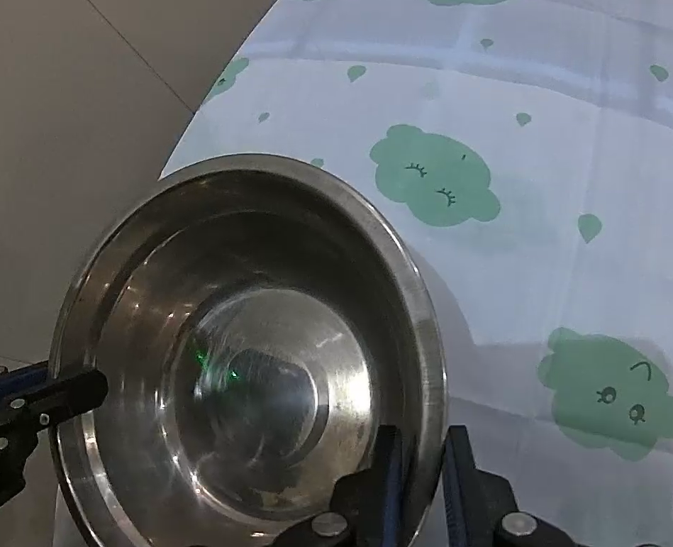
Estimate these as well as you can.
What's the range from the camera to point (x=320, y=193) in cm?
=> 14.2 cm.
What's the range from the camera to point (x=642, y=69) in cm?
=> 17.7 cm.
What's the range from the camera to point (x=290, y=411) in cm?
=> 17.6 cm.
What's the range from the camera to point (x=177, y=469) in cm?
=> 18.2 cm.
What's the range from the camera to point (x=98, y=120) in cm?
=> 45.1 cm.
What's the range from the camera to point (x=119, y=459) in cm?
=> 17.4 cm.
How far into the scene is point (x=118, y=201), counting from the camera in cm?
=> 51.6 cm, roughly.
